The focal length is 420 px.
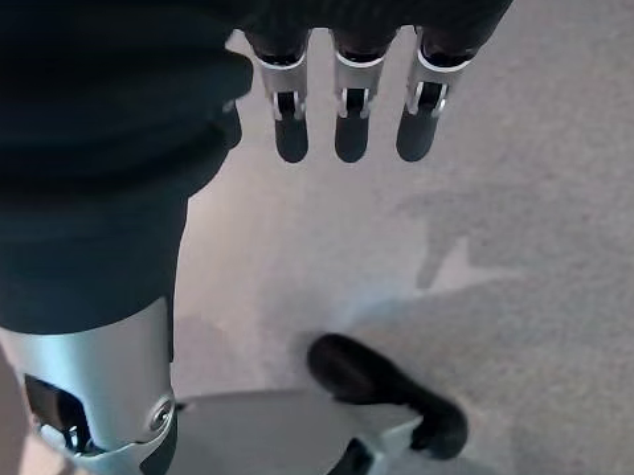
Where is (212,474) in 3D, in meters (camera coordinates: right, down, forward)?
(-0.061, 0.138, 0.240)

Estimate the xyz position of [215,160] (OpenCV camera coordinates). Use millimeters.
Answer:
(-20, -15, 81)

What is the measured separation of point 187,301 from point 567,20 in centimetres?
59.1

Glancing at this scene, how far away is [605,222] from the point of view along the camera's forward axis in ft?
1.433

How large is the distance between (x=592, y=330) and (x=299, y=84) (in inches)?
16.72

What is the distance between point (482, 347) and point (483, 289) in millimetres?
64

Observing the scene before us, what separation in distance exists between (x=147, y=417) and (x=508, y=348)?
432 millimetres

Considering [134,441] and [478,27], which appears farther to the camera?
[134,441]

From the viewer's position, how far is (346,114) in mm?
184

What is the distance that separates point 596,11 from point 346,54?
460 millimetres

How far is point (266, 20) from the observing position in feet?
0.301

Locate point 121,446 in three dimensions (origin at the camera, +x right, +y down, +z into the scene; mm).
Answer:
(-56, 60, 117)

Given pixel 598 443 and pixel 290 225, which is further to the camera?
pixel 290 225

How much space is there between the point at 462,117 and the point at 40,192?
502mm

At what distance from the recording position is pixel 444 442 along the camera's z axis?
43.6 cm

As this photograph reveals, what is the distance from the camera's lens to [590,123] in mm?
450

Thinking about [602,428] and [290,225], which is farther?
[290,225]

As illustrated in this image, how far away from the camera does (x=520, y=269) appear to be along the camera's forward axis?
1.510ft

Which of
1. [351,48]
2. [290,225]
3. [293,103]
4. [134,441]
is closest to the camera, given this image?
[134,441]

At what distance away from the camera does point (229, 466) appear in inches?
9.78

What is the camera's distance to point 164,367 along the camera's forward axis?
0.113 m

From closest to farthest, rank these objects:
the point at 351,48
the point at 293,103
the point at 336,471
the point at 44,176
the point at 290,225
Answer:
1. the point at 44,176
2. the point at 351,48
3. the point at 293,103
4. the point at 336,471
5. the point at 290,225

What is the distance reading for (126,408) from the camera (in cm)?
10.9
